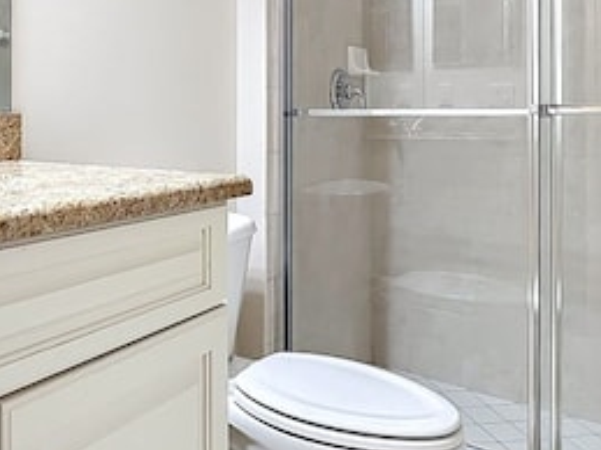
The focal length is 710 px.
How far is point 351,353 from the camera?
2332mm

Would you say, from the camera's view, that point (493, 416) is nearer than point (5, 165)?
No

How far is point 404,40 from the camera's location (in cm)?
225

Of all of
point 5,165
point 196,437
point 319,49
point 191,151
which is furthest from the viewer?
point 319,49

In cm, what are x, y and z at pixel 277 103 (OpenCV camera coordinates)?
(-7, -34, 196)

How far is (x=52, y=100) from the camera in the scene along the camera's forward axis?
136 cm

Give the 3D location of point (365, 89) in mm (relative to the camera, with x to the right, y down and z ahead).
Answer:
(188, -421, 2221)

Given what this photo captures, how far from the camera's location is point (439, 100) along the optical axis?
7.35 ft

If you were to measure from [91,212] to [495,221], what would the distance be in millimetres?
1755

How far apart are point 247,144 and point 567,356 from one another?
108 cm

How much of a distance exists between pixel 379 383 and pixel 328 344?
2.38ft

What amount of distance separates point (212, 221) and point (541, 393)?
123 centimetres

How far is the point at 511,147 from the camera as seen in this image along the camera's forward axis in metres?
2.22

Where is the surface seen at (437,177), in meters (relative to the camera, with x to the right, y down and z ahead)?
(0.40, -0.16, 2.33)

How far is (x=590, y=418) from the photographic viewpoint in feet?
7.44

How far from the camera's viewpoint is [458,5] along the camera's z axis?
2200 millimetres

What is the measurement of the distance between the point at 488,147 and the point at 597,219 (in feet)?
1.11

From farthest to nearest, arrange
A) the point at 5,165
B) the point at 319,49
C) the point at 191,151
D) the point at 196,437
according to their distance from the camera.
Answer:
1. the point at 319,49
2. the point at 191,151
3. the point at 5,165
4. the point at 196,437

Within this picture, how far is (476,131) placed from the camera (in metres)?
2.25

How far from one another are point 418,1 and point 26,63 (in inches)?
52.6

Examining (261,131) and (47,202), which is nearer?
(47,202)

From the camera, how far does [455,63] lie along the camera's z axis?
7.28 feet

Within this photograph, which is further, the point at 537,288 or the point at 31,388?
the point at 537,288
